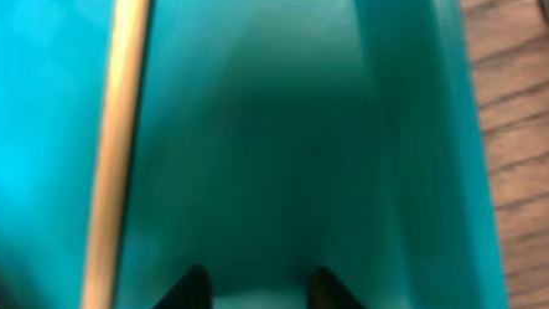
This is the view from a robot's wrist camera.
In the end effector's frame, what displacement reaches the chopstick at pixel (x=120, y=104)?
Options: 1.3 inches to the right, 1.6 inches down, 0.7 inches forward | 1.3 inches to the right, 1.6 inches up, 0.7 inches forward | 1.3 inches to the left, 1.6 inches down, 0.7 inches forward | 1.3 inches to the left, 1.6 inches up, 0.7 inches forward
1.3 inches to the left, 1.6 inches up, 0.7 inches forward
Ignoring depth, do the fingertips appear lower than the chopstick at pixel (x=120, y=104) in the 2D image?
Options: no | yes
yes
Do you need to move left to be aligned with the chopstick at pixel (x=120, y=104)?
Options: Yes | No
Yes
